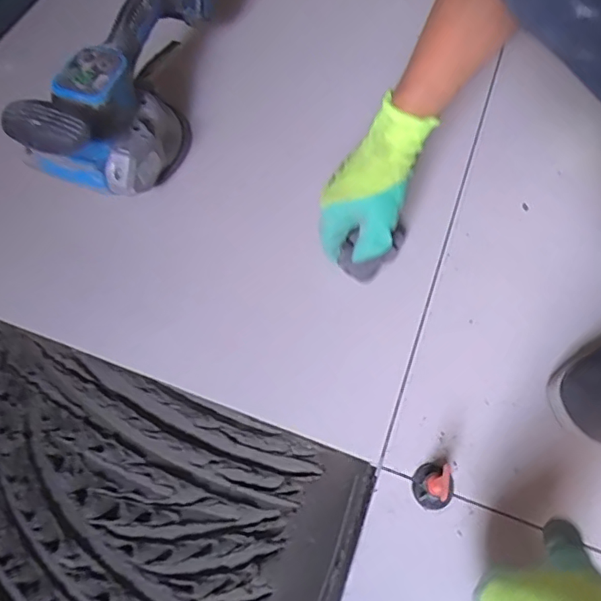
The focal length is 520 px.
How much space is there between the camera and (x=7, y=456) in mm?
467

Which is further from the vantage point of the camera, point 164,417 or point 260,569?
point 164,417

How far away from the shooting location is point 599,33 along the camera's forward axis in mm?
243

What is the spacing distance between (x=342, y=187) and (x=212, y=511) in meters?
0.296

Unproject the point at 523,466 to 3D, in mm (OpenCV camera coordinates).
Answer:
(189, 140, 440)

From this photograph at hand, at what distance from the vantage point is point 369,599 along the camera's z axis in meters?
0.408

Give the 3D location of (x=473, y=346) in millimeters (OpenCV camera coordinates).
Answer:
(164, 43, 488)

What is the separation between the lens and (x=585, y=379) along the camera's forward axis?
17.50 inches

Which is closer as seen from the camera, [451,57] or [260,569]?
[451,57]

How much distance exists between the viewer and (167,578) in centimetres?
42.7

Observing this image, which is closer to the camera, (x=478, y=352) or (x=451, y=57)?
(x=451, y=57)

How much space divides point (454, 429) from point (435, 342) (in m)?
0.080

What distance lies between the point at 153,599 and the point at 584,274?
19.06 inches

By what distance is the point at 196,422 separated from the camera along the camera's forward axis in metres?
0.472

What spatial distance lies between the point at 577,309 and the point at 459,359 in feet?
0.435

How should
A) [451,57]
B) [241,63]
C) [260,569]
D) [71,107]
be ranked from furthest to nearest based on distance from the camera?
[241,63] > [71,107] > [260,569] > [451,57]

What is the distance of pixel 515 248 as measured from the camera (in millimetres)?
524

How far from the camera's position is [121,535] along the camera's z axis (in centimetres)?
44.0

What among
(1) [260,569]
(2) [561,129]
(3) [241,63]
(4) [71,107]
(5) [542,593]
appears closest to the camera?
(5) [542,593]

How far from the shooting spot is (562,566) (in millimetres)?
334

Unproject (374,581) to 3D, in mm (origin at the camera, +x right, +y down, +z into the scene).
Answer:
(58, 215, 412)

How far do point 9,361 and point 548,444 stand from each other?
493 millimetres

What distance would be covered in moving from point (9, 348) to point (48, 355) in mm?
42
